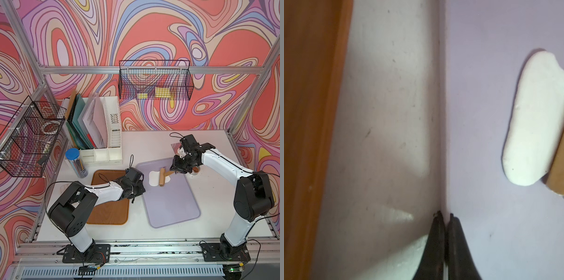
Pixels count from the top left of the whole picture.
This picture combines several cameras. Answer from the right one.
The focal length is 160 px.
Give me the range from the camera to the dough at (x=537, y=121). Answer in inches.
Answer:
4.4 in
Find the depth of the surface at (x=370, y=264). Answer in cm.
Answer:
8.8 cm
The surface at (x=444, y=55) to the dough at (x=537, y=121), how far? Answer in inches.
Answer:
3.5 in
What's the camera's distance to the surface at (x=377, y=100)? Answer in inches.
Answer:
3.0 in
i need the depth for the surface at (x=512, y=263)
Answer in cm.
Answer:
12.6 cm
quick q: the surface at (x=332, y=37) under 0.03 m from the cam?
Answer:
no
